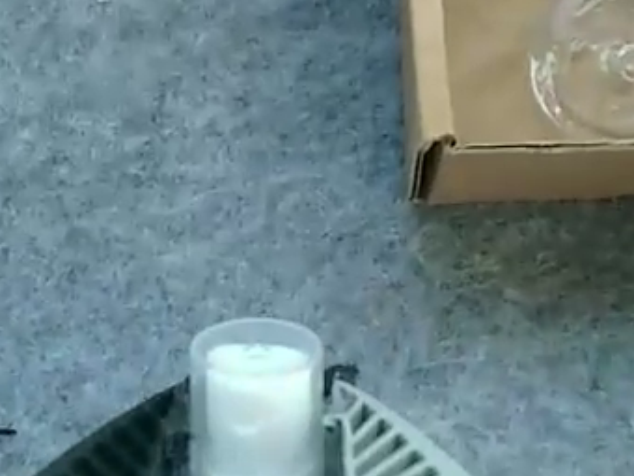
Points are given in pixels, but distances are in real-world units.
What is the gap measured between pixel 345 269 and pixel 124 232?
52mm

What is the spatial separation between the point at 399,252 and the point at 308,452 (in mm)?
74

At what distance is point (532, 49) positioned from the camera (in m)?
0.193

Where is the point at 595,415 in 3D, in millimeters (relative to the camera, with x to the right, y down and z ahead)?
(57, 36, 178)

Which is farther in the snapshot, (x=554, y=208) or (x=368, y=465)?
(x=554, y=208)

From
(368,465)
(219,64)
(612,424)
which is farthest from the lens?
(219,64)

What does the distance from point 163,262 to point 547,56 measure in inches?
3.76

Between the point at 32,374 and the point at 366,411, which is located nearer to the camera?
the point at 366,411

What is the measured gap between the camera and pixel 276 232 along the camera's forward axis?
19.0 cm

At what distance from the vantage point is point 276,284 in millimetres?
187

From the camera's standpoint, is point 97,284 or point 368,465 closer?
point 368,465

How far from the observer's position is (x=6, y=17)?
0.205m

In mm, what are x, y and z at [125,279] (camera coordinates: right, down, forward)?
(-44, 9, 190)

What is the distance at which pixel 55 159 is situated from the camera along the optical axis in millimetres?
197

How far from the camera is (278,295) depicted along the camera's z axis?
18.7 centimetres

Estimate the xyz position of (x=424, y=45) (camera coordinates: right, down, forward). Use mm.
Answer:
(18, -33, 151)

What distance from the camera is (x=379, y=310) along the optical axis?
185mm

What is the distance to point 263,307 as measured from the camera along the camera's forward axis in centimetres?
18.7

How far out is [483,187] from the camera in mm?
175

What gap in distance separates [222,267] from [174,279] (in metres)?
0.011

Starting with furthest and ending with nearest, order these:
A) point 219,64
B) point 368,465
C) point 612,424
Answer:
1. point 219,64
2. point 612,424
3. point 368,465

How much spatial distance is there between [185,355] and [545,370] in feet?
0.251

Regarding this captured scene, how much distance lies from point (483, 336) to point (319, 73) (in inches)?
2.74
